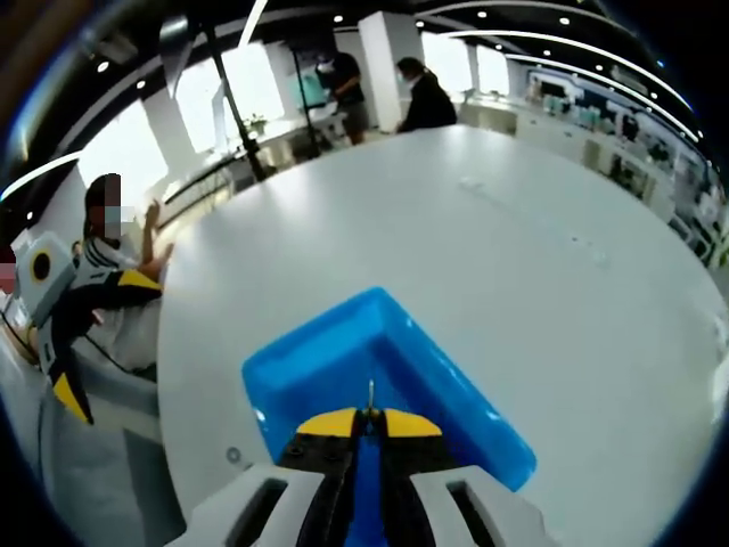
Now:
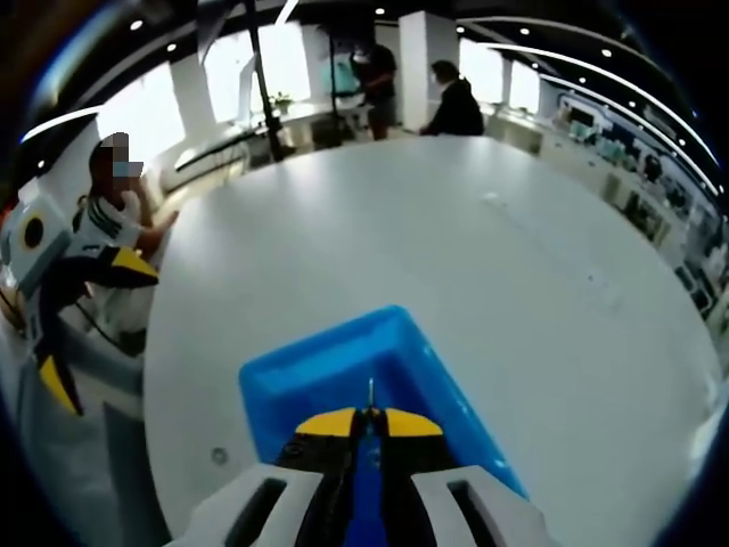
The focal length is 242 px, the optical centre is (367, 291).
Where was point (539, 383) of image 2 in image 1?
[534, 346]
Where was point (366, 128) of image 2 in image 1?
[342, 136]
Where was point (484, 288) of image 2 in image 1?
[467, 265]
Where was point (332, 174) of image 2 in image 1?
[312, 183]
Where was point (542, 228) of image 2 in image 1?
[521, 201]
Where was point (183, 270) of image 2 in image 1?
[184, 293]
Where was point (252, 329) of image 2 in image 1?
[252, 334]
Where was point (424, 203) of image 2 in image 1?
[402, 196]
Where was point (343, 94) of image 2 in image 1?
[315, 106]
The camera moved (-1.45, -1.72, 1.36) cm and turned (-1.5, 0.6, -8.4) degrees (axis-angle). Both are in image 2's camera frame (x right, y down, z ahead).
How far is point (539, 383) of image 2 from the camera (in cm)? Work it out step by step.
Same point in image 1: (534, 346)
Lens distortion: too large to triangulate
Estimated depth ≈ 16.8 cm
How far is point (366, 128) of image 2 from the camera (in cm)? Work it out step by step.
Same point in image 1: (342, 136)
Lens distortion: too large to triangulate
Estimated depth ≈ 200.5 cm
